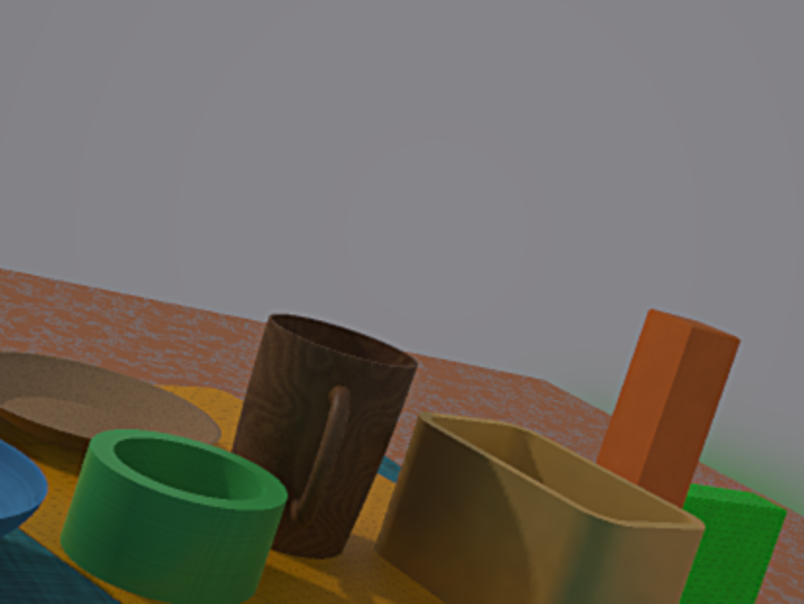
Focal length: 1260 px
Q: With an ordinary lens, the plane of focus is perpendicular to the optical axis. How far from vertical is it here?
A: Approx. 7 degrees.
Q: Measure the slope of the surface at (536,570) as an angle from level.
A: Approx. 90 degrees.
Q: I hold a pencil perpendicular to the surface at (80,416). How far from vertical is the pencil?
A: Approx. 0 degrees.
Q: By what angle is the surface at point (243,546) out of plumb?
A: Approx. 0 degrees.
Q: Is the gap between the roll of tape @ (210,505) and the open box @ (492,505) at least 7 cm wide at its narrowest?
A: Yes.
